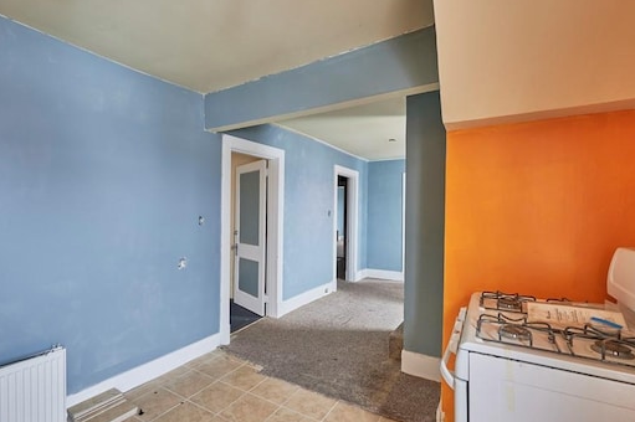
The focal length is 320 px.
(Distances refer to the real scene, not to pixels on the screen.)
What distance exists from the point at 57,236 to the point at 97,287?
1.44 feet

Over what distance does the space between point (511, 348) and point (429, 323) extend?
168cm

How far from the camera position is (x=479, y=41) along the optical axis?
1.40m

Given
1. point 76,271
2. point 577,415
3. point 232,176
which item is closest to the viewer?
point 577,415

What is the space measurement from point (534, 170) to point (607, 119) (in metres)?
0.34

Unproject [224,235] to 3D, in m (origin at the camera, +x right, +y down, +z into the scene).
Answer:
(-0.92, 0.24, 3.00)

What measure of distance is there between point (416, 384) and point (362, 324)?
1.33 metres

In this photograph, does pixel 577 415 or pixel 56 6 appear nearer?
pixel 577 415

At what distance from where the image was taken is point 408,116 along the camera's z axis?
2673mm

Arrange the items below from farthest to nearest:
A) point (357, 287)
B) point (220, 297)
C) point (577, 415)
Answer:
point (357, 287), point (220, 297), point (577, 415)

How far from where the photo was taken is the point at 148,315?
235 centimetres

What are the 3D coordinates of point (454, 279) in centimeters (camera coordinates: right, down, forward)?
(77, 40, 190)

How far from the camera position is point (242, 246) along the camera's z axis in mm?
4275

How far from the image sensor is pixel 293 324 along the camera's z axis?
3677mm

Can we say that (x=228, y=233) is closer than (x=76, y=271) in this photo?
No

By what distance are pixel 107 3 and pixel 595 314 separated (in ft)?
8.47

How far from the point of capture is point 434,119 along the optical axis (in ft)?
8.42

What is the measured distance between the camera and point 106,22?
1.69 m

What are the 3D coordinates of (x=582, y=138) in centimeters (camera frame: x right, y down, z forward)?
(124, -34, 164)

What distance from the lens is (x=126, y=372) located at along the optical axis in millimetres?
2187

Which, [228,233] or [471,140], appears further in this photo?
[228,233]

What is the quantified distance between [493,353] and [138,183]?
2.37 metres

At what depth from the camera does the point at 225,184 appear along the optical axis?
9.83 ft
